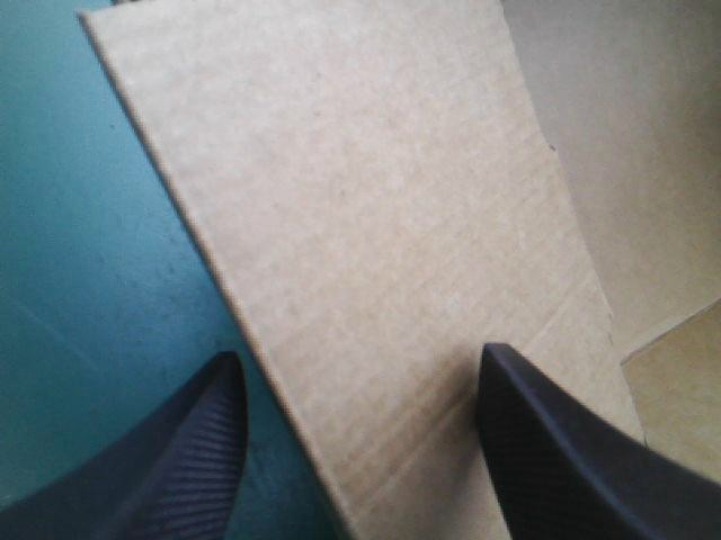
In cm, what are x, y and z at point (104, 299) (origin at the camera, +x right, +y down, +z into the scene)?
(-14.1, 3.2, 31.4)

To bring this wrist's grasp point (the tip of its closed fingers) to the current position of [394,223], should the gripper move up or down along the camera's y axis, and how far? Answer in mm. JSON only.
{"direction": "up", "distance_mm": 36}

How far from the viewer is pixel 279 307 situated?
0.316 ft

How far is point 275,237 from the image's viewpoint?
97mm

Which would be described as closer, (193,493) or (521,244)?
(193,493)

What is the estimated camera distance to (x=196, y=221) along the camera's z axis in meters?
0.09

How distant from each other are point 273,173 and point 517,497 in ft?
0.23

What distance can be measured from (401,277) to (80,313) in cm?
25.4

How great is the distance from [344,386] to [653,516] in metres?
0.06

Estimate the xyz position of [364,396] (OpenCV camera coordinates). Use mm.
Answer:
(2, 30, 107)

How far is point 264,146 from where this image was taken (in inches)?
3.84

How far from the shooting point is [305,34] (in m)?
0.11

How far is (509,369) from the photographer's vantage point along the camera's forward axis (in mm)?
102

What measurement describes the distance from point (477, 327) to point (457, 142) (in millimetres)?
45

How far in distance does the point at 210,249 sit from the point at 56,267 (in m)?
0.27

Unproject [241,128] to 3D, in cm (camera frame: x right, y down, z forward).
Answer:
(-1.9, -1.9, 9.5)

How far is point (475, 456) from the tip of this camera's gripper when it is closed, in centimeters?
3.2

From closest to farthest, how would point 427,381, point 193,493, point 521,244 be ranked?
1. point 193,493
2. point 427,381
3. point 521,244

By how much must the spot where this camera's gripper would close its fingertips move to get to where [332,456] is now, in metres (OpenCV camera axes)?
(-0.006, 0.007, -0.019)

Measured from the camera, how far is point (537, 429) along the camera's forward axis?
86 mm

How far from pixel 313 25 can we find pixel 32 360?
27.6 cm

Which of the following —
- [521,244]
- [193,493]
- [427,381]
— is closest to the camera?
[193,493]

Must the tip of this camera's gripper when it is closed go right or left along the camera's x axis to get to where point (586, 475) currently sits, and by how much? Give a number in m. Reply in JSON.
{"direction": "right", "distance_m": 0.027}

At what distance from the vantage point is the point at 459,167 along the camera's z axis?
13.4 centimetres

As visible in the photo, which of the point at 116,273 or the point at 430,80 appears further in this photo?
the point at 116,273

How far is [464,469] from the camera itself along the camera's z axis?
12.4 cm

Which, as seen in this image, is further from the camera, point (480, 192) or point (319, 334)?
point (480, 192)
